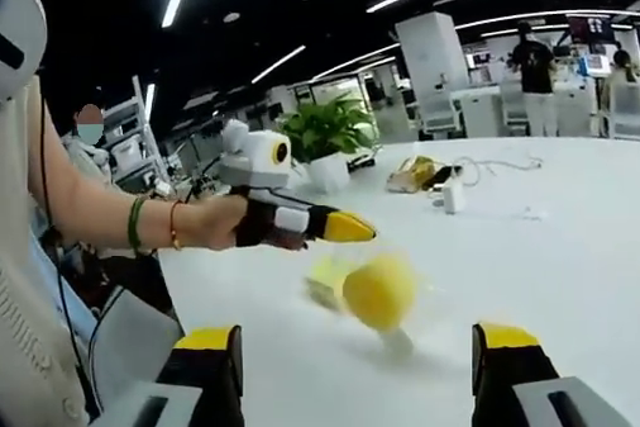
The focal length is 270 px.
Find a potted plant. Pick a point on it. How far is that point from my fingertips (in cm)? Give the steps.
Where the fingertips would meet: at (378, 320), depth: about 12.8 cm
Potted plant: at (324, 132), depth: about 84.2 cm
Ahead = object depth - fingertip depth = 84.2 - 12.8 = 71.4 cm
Right of the fingertips: about -11.5 cm
Down from the fingertips: about -31.4 cm
Distance = sqrt(ahead^2 + right^2 + down^2) = sqrt(71.4^2 + (-11.5)^2 + (-31.4)^2) = 78.8 cm
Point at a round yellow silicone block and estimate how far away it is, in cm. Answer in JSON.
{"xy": [377, 290], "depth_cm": 25.3}
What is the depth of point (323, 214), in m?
0.26
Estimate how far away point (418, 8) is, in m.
4.04
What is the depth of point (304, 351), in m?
0.34
